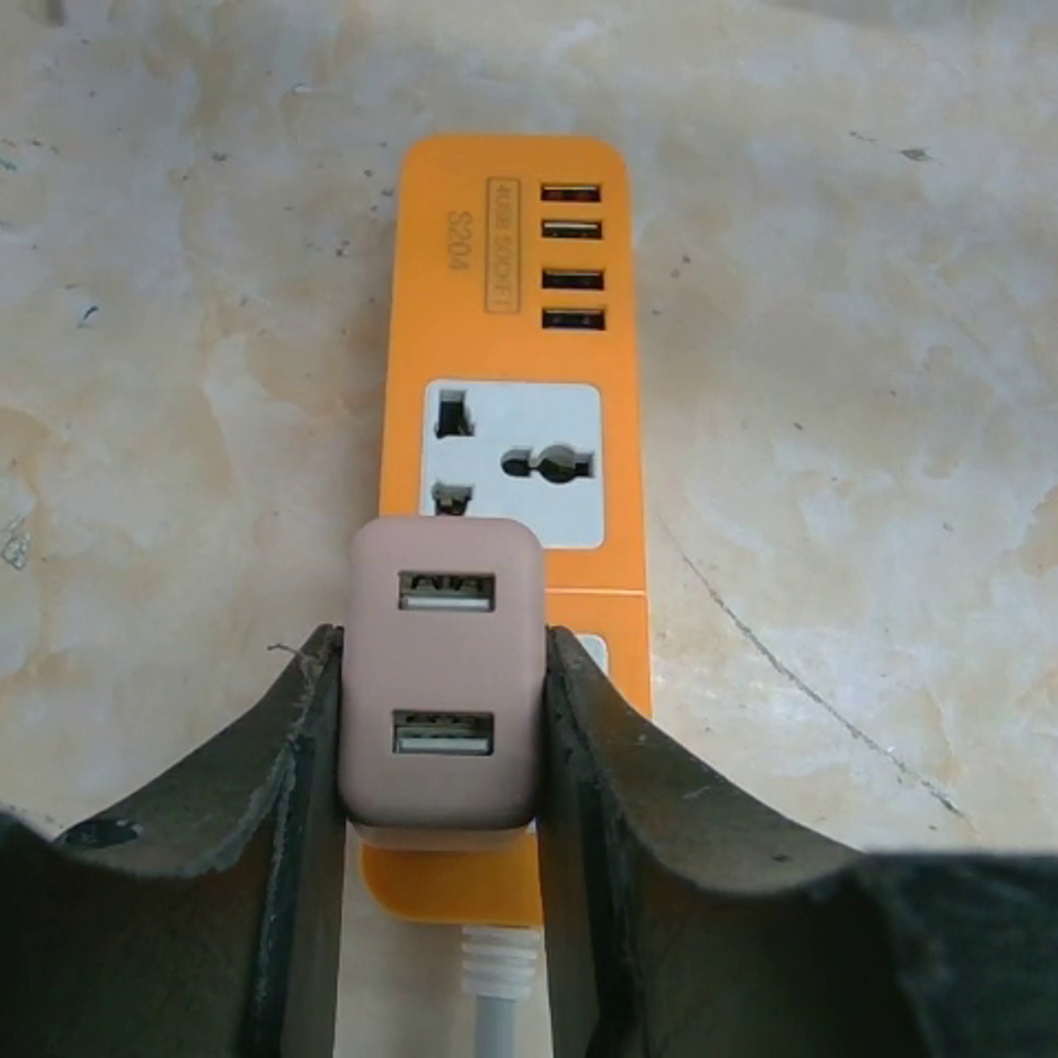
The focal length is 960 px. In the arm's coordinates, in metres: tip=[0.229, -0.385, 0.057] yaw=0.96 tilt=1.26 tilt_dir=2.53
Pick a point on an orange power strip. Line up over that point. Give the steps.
Orange power strip: at (510, 384)
Where the gripper would land: (445, 652)
Offset right in the picture ~ 0.012 m
Offset up in the picture ~ 0.057 m
Picture right, in the arm's axes = (cos(yaw), sin(yaw)) = (cos(0.96), sin(0.96)) = (0.574, 0.819)
Picture up, in the arm's axes = (-sin(yaw), cos(yaw)) = (-0.819, 0.574)
Move = offset right * picture right + offset up * picture up = 0.012 * (0.574, 0.819) + 0.057 * (-0.819, 0.574) = (-0.040, 0.043) m
Target = tip + move = (0.229, -0.385) + (-0.040, 0.043) = (0.189, -0.342) m
Length of the move = sqrt((-0.040)**2 + 0.043**2) = 0.059 m
Lined up before the move (within 0.02 m)? 0.059 >= 0.02, so no
